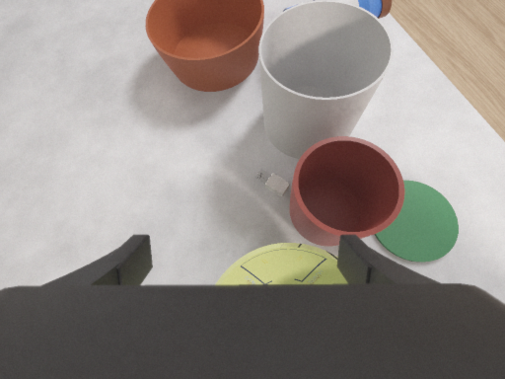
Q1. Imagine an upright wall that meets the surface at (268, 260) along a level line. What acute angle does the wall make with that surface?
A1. approximately 25 deg

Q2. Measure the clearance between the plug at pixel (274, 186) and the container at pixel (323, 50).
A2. approximately 1.3 inches

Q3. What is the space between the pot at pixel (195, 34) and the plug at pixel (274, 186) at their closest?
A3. approximately 5.2 inches

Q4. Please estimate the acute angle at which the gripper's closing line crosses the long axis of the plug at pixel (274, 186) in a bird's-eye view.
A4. approximately 35 deg

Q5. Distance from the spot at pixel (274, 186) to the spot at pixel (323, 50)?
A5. approximately 6.4 inches

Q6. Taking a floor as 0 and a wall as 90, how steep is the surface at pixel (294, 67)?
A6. approximately 89 deg

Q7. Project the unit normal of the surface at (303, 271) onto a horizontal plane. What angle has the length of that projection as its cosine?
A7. approximately 36 deg

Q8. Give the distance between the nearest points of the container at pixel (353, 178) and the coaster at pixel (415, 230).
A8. approximately 0.3 inches

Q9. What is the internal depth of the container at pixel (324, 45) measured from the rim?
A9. approximately 4.2 inches

